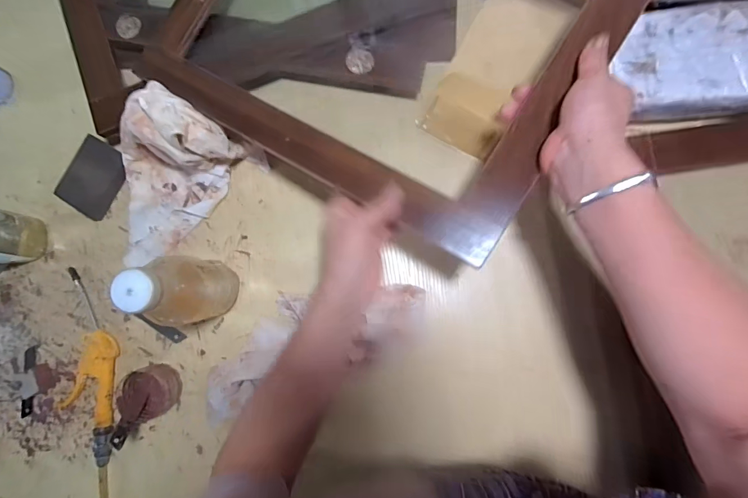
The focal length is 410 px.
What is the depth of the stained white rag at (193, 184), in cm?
50.2
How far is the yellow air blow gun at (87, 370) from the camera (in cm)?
55.0
